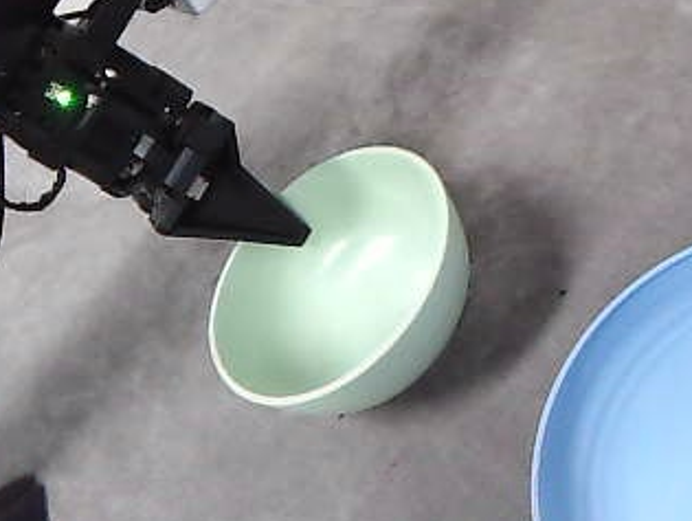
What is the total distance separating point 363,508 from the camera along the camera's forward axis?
44.7 centimetres

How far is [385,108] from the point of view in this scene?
0.583 meters

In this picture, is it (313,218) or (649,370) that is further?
(313,218)

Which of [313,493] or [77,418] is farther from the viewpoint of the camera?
[77,418]

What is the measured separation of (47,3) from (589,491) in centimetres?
28.9

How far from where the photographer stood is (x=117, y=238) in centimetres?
65.8

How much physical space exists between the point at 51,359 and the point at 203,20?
0.275m

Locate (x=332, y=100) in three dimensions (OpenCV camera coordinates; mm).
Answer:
(-8, -99, 614)

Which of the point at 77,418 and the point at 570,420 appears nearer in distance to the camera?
the point at 570,420

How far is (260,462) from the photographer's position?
0.494m

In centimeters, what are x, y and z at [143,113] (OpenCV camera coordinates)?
(-8.7, -6.4, 43.6)

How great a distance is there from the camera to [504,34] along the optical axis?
0.561 metres

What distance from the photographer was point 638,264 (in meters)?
0.434

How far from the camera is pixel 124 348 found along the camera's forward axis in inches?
23.50

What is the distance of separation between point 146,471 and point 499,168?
9.70 inches

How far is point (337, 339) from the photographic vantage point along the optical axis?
48.7cm

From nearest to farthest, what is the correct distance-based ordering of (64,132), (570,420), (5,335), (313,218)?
(570,420) < (64,132) < (313,218) < (5,335)

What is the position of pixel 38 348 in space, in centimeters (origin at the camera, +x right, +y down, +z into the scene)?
(-19.3, 5.6, 64.1)

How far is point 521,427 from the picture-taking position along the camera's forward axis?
0.424 meters

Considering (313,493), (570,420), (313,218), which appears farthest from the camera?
(313,218)

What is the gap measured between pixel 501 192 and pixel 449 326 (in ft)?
0.328

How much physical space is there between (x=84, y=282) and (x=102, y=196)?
0.070 m
